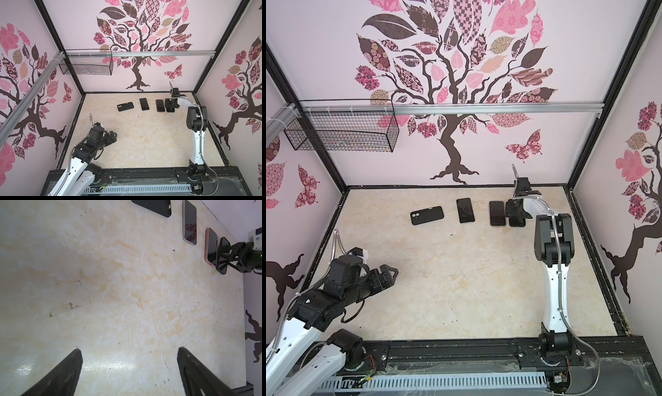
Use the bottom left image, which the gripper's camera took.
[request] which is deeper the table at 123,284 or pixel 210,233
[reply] Pixel 210,233.
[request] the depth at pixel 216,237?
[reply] About 48 centimetres.
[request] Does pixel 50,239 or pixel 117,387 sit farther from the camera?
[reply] Pixel 117,387.
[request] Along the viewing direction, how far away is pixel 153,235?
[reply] About 31 centimetres.
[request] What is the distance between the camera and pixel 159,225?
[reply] About 33 centimetres.
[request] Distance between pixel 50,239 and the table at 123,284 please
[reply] About 16 centimetres.
